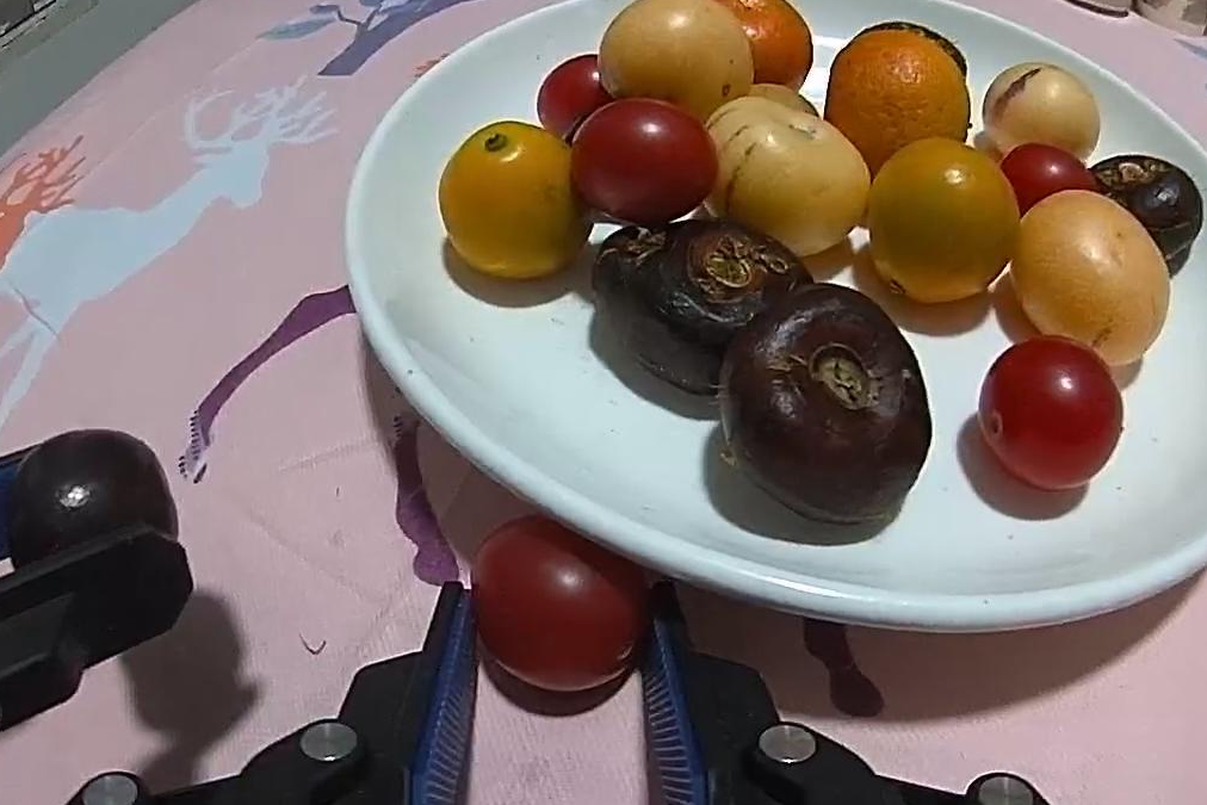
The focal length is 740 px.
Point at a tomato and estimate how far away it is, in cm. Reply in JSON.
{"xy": [558, 605], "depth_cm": 11.1}
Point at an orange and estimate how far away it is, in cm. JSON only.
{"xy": [778, 33], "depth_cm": 19.6}
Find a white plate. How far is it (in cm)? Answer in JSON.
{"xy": [499, 363], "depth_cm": 15.8}
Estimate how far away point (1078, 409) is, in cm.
10.9
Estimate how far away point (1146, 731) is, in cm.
9.7
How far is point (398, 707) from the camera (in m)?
0.088
